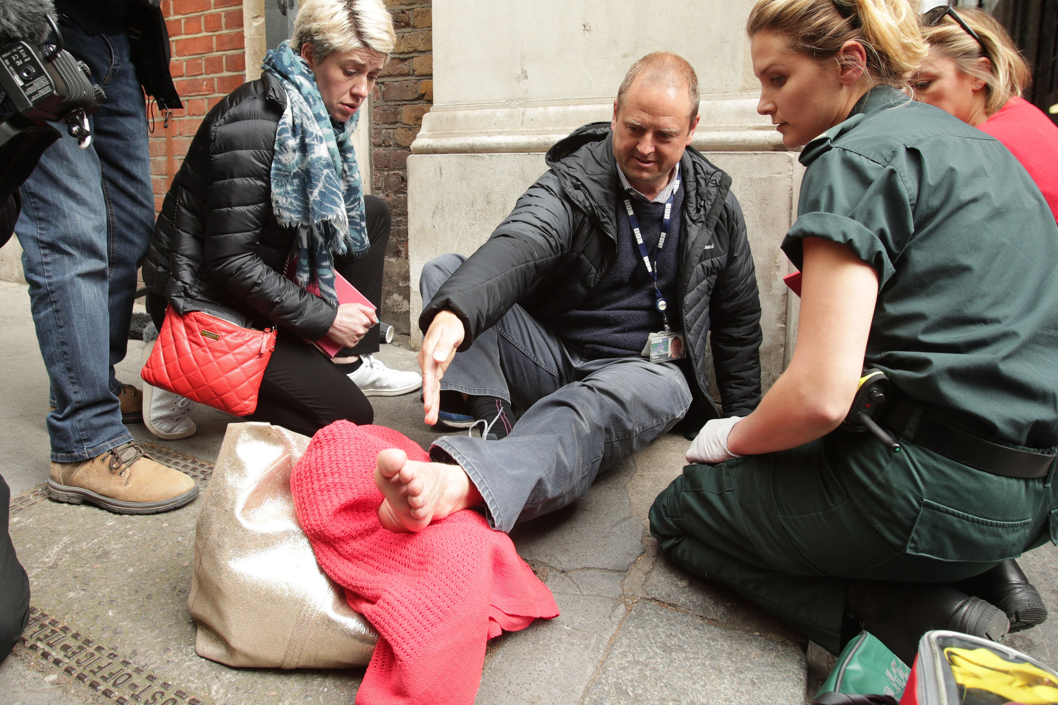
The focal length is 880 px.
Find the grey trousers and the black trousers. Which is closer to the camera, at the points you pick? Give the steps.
Grey trousers: at (550, 411), depth ≈ 151.0 cm
Black trousers: at (303, 364), depth ≈ 177.9 cm
Comparison: 151.0 < 177.9
Answer: grey trousers
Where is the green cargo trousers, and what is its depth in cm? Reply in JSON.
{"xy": [853, 521], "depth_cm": 114.8}
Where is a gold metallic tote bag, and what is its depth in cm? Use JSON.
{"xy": [265, 567], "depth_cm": 114.4}
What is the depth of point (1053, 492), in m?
1.12
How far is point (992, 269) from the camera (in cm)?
108.4
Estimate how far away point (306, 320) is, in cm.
176.3
